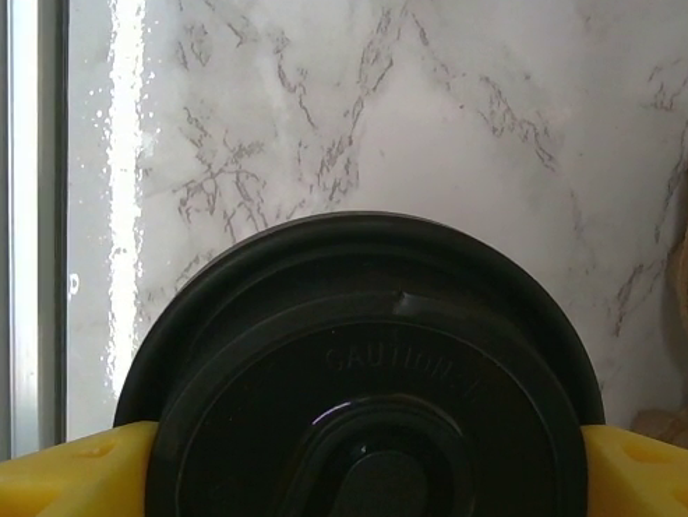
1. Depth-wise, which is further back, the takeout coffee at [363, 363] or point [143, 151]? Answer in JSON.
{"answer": "point [143, 151]"}
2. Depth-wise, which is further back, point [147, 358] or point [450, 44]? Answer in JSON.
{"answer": "point [450, 44]"}
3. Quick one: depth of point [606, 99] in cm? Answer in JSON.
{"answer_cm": 19.8}
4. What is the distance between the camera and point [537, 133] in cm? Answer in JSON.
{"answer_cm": 19.9}
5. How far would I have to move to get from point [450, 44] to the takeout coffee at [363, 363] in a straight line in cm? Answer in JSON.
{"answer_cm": 14.8}
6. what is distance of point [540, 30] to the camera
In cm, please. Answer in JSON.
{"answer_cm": 19.3}
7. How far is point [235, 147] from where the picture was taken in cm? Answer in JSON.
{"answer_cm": 19.5}
